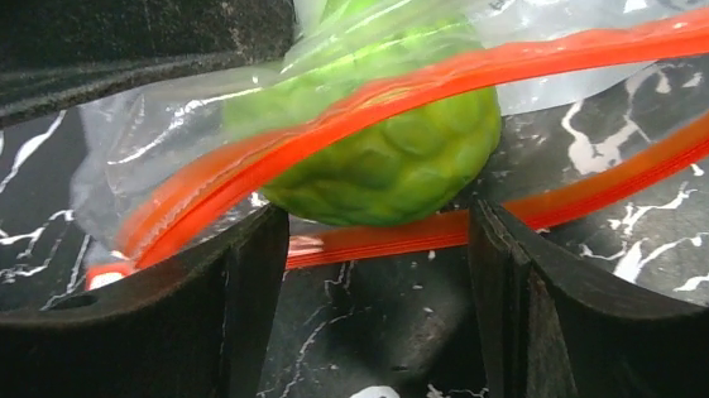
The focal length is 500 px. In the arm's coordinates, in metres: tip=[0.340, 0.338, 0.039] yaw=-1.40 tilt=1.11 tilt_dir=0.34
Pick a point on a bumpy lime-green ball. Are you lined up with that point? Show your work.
Bumpy lime-green ball: at (388, 174)
Going straight down, the gripper lands at: (378, 209)
Offset right in the picture ≈ 0.016 m
Offset up in the picture ≈ 0.004 m
Picture right, in the arm's axes = (cos(yaw), sin(yaw)) = (cos(-1.40), sin(-1.40)) = (0.170, -0.985)
Picture up, in the arm's axes = (-sin(yaw), cos(yaw)) = (0.985, 0.170)
Move = offset right × picture right + offset up × picture up = 0.016 × (0.170, -0.985) + 0.004 × (0.985, 0.170) = (0.007, -0.015) m
Target = tip + move = (0.340, 0.338) + (0.007, -0.015) = (0.347, 0.323) m
Length of the move = √(0.007² + (-0.015)²) = 0.017 m
Lined up (within 0.02 m)? 0.017 < 0.02, so yes
